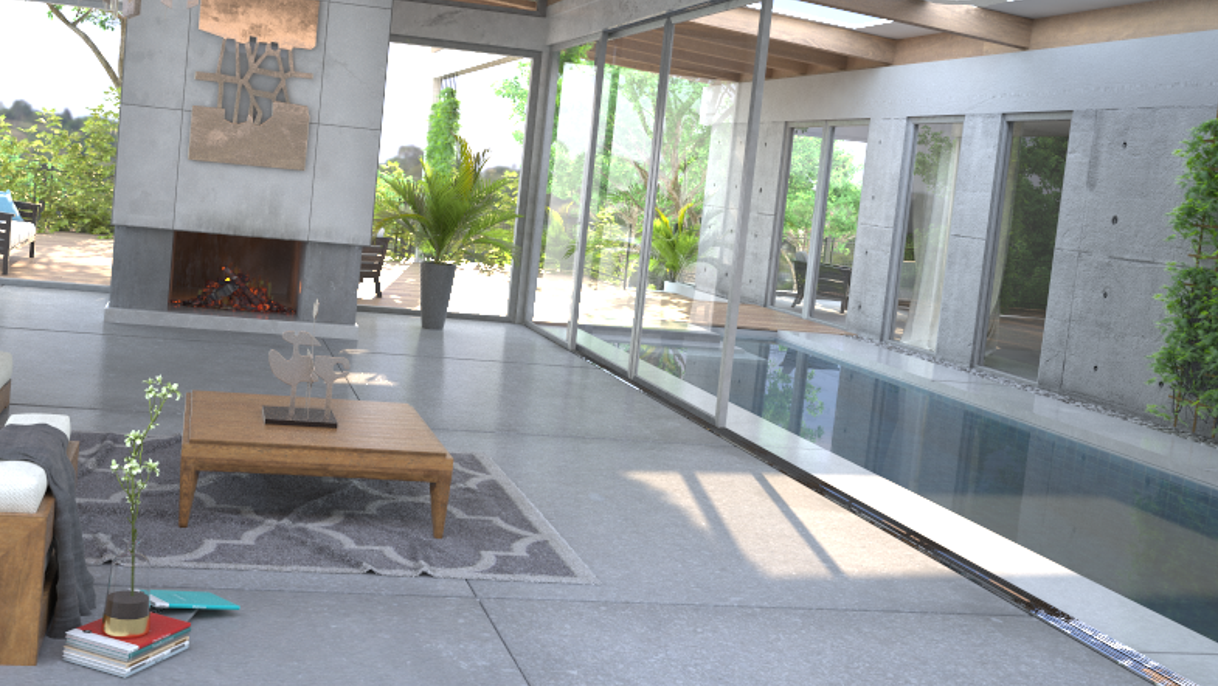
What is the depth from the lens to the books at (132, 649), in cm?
392.0
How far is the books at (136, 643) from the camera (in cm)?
392.3
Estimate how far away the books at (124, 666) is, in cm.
391.8
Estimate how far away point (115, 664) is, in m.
3.910
